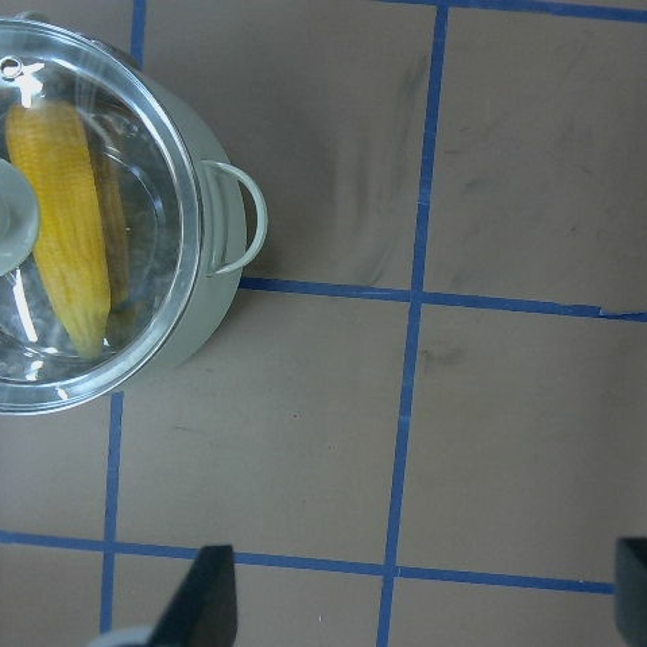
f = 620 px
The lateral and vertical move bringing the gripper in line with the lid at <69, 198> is 21.4 cm to the left and 11.7 cm up.
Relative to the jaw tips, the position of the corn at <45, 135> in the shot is higher.
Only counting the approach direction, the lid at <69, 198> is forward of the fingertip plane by 26.4 cm.
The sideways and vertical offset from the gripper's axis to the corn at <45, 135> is 23.2 cm to the left and 15.9 cm up.
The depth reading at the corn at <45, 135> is 41.3 cm.
